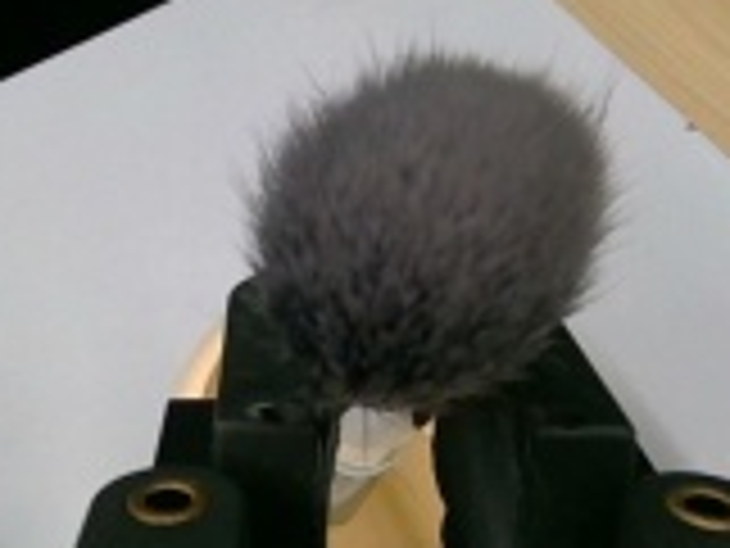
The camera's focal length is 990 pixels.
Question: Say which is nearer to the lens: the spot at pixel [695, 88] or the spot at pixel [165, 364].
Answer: spot at pixel [165, 364]

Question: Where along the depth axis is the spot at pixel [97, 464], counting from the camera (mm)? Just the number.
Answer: 344

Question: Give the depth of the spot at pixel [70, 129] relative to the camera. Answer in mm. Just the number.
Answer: 437

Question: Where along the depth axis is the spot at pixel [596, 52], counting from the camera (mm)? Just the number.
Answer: 426

